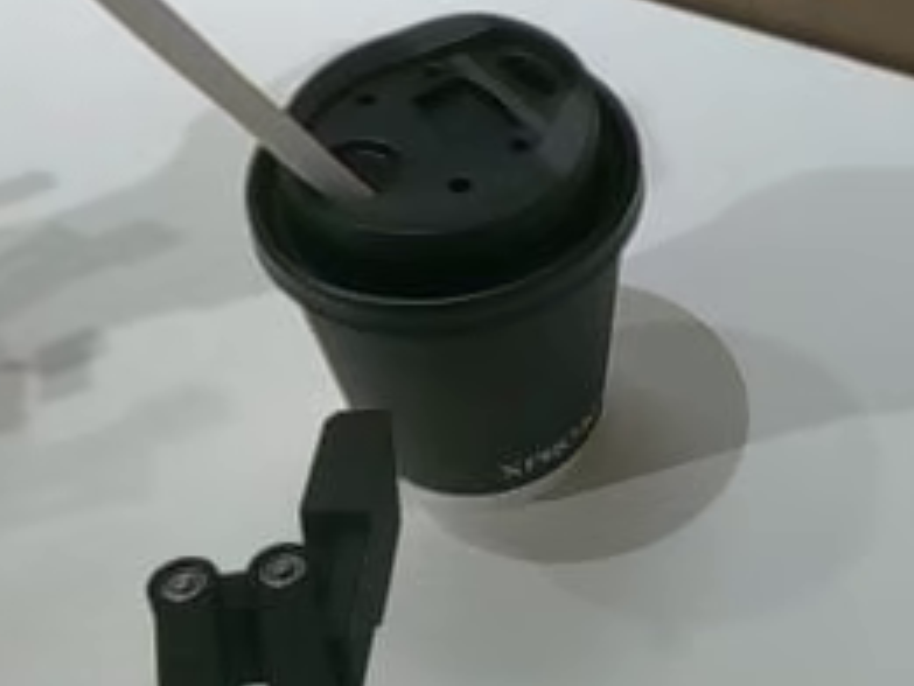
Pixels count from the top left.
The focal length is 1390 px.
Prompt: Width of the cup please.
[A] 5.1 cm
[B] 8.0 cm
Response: B

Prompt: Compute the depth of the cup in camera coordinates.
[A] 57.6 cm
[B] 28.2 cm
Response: B

